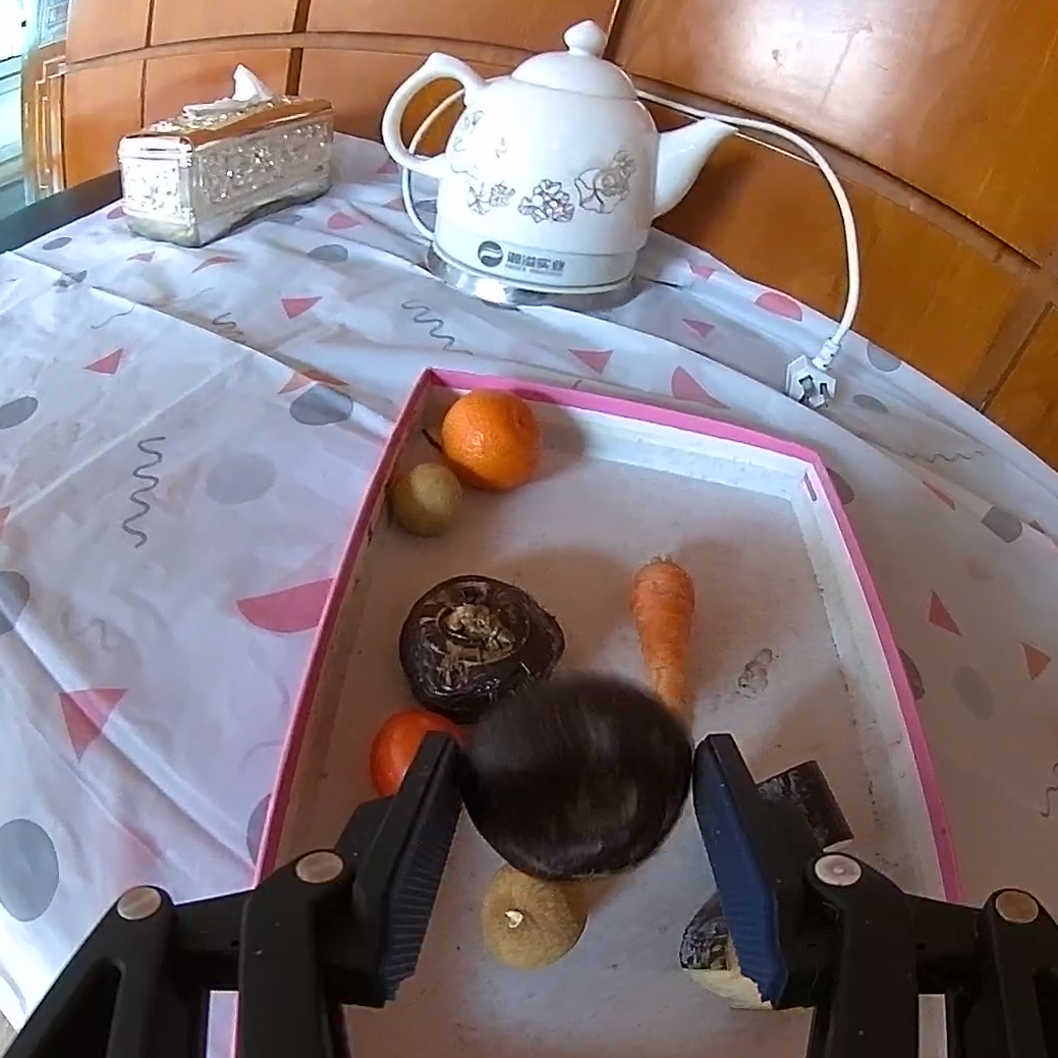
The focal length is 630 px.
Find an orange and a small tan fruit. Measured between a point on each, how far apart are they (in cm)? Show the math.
Orange: at (487, 436), depth: about 22.6 cm
Small tan fruit: at (425, 496), depth: about 21.2 cm
Offset in the image plane: about 3.1 cm
Depth offset = 22.6 - 21.2 = 1.4 cm
Total distance = sqrt(offset in the image plane^2 + depth offset^2) = sqrt(3.1^2 + 1.4^2) = 3.4 cm
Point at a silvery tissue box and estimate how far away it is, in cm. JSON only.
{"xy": [215, 165], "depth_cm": 33.6}
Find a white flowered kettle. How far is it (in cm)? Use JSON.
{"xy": [555, 174], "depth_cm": 31.1}
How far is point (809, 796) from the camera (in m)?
0.152
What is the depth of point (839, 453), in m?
0.326
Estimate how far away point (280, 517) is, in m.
0.219
